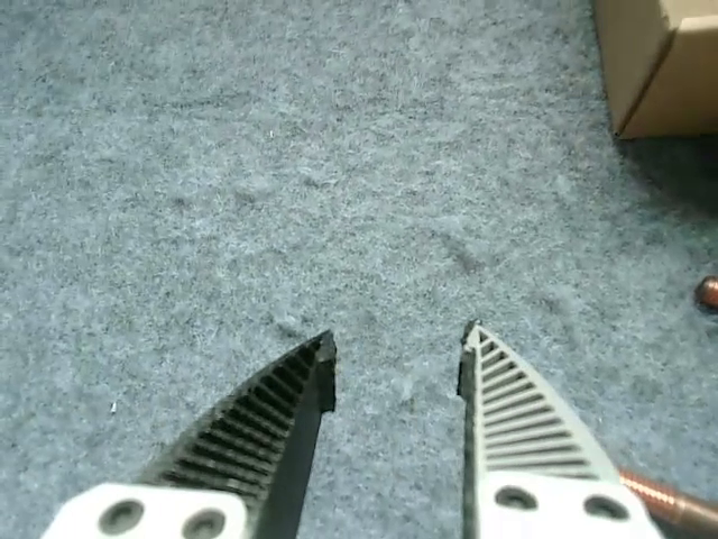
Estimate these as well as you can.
Depth reading at the bolt @ (672, 504)? A rough figure will do. Answer: 131 mm.
Depth reading at the box @ (663, 56)? A rough figure will do. Answer: 131 mm.
Depth reading at the spot at (97, 215)? A rough figure will do. Answer: 205 mm.
Depth reading at the spot at (100, 515)? A rough figure will do. Answer: 72 mm.
